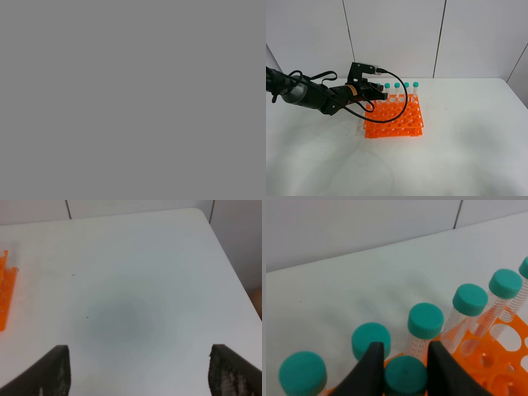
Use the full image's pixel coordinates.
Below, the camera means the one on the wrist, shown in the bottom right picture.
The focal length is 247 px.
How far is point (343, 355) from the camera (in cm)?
24.8
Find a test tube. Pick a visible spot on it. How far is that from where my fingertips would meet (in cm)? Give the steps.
Where the fingertips would meet: at (405, 359), depth ≈ 12.4 cm
Test tube: at (405, 376), depth ≈ 11.2 cm
Ahead = object depth - fingertip depth = 11.2 - 12.4 = -1.2 cm
Right of the fingertips ≈ -0.1 cm
Down from the fingertips ≈ 0.4 cm
Distance = √(ahead² + right² + down²) = √((-1.2)² + (-0.1)² + 0.4²) = 1.3 cm
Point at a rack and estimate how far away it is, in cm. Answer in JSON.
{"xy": [495, 363], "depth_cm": 23.3}
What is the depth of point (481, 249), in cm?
42.1
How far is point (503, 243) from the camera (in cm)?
44.0
